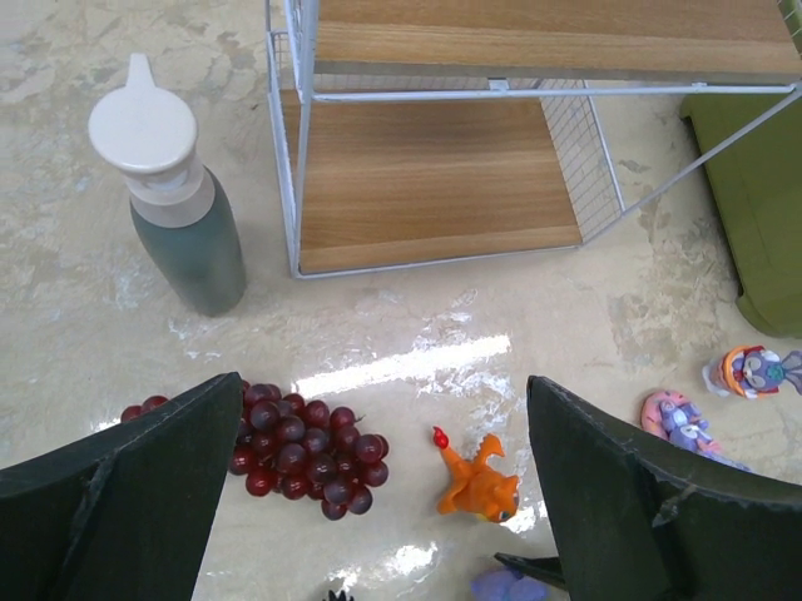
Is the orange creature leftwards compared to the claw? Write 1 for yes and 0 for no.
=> 0
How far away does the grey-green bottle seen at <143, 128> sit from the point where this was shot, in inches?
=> 9.1 in.
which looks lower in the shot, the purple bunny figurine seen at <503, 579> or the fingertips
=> The purple bunny figurine seen at <503, 579>.
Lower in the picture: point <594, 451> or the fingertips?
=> Point <594, 451>.
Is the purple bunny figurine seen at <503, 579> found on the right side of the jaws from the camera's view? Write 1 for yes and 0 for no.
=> 1
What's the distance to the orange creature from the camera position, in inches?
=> 15.1 in.
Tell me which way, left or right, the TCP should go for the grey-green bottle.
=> Left.
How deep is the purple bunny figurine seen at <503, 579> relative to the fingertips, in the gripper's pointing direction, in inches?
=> 0.3 in.
